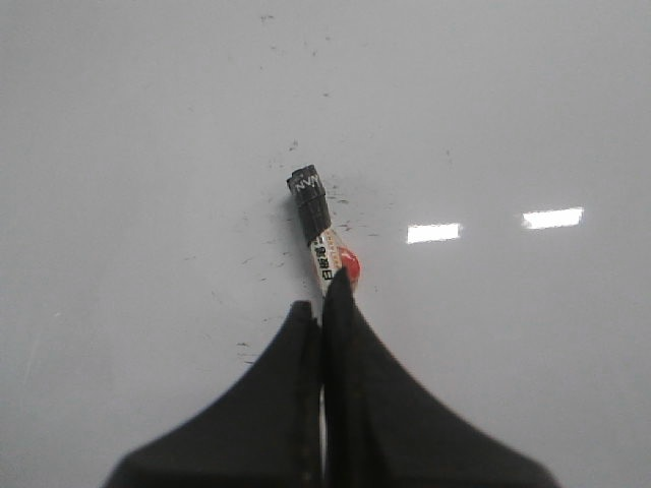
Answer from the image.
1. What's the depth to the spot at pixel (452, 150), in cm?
33
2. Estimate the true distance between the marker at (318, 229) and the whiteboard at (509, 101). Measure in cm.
15
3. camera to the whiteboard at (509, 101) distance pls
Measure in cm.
33
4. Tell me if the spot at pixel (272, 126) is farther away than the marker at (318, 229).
yes
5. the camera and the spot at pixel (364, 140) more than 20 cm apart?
yes
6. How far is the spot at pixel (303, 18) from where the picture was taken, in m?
0.35
